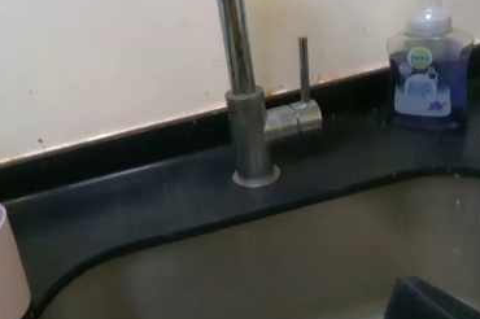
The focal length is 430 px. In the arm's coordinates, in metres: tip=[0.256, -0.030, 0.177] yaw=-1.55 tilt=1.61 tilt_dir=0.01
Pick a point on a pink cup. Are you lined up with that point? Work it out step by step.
Pink cup: pixel (3, 287)
Spot straight below the gripper: below the image
Error right in the image ≈ -0.168 m
Error up in the image ≈ 0.155 m
Image right, in the arm's axes = (cos(yaw), sin(yaw)) = (cos(-1.55), sin(-1.55)) = (0.021, -1.000)
Image up, in the arm's axes = (-sin(yaw), cos(yaw)) = (1.000, 0.021)
Move = error right × image right + error up × image up = -0.168 × (0.021, -1.000) + 0.155 × (1.000, 0.021) = (0.151, 0.171) m
New position = tip + move = (0.256, -0.030) + (0.151, 0.171) = (0.407, 0.141) m
Distance to move = √(0.151² + 0.171²) = 0.228 m
Lined up (within 0.02 m)? 0.228 ≥ 0.02, so no
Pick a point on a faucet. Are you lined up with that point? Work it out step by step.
Faucet: pixel (258, 125)
Spot straight below the gripper: below the image
Error right in the image ≈ 0.045 m
Error up in the image ≈ 0.312 m
Image right, in the arm's axes = (cos(yaw), sin(yaw)) = (cos(-1.55), sin(-1.55)) = (0.021, -1.000)
Image up, in the arm's axes = (-sin(yaw), cos(yaw)) = (1.000, 0.021)
Move = error right × image right + error up × image up = 0.045 × (0.021, -1.000) + 0.312 × (1.000, 0.021) = (0.313, -0.038) m
New position = tip + move = (0.256, -0.030) + (0.313, -0.038) = (0.569, -0.068) m
Distance to move = √(0.313² + (-0.038)²) = 0.315 m
Lined up (within 0.02 m)? 0.315 ≥ 0.02, so no
